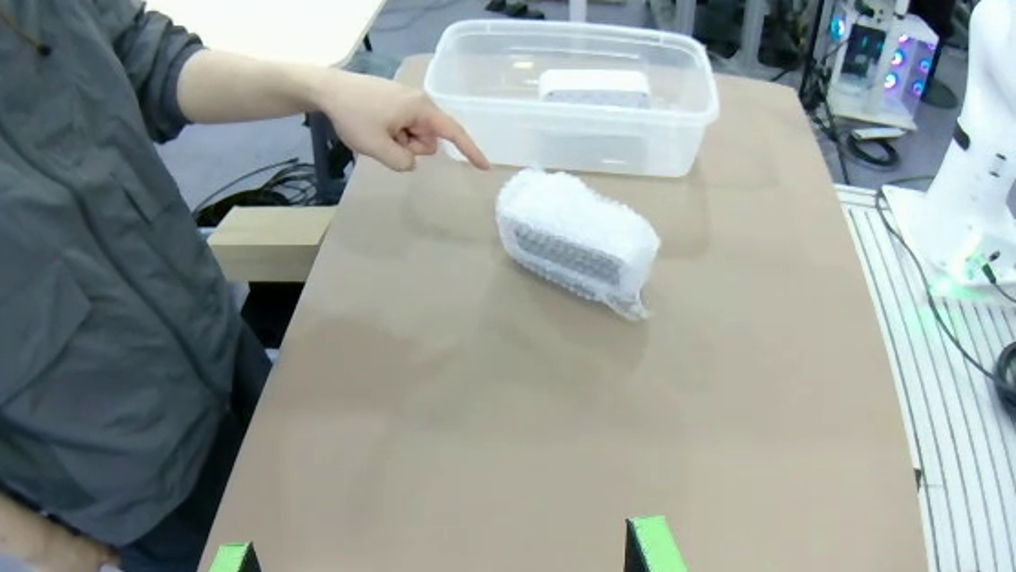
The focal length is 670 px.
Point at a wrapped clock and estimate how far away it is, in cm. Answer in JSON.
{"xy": [578, 240], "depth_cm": 57.3}
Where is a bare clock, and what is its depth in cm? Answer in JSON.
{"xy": [594, 86], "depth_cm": 72.7}
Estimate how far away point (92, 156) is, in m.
0.473
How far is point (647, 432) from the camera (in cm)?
53.5
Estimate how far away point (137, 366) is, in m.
0.545
